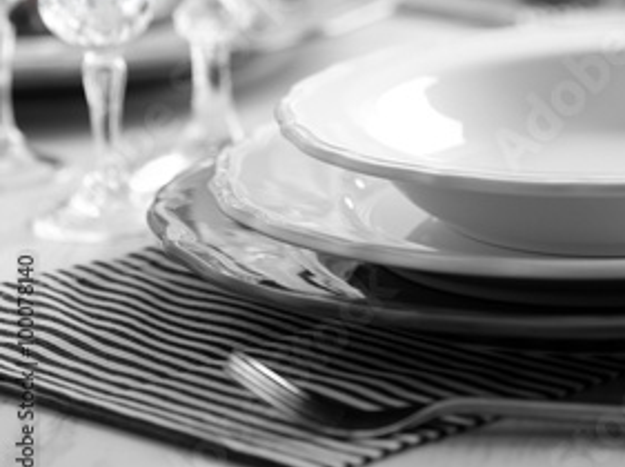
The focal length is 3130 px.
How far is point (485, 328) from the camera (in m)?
0.874
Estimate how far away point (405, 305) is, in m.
0.896
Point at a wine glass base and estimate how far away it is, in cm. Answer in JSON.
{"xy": [96, 214], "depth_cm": 102.6}
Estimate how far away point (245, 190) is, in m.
0.951
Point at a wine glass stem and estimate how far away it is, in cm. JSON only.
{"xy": [105, 112], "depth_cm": 104.8}
